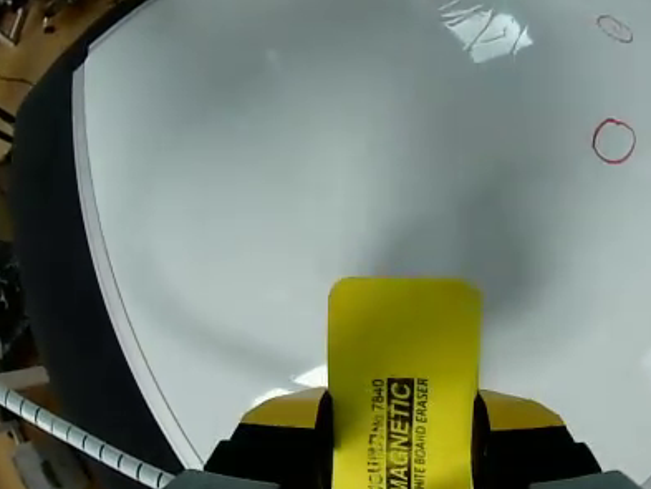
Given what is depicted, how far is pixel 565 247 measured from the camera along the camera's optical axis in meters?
0.168

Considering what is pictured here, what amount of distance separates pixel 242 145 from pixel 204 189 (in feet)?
0.118

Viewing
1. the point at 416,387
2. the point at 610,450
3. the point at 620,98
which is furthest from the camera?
the point at 620,98

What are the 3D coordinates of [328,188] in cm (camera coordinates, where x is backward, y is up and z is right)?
(-19.5, 3.1, 0.1)

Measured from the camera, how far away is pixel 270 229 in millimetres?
198

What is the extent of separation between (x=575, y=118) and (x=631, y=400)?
197mm

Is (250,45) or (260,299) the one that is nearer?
(260,299)

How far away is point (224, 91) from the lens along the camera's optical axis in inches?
8.51

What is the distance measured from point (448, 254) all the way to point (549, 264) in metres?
0.061

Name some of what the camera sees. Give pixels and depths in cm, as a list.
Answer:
- yellow eraser [403, 387]: 9.5 cm

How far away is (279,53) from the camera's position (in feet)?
0.700

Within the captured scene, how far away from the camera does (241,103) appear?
0.697 ft

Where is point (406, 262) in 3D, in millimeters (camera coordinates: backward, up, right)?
(-183, -10, 43)

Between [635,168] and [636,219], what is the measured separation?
38 mm

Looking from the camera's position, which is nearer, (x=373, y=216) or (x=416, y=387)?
(x=416, y=387)

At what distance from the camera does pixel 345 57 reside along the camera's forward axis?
205mm

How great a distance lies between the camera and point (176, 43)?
0.232m

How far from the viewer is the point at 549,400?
15.9cm
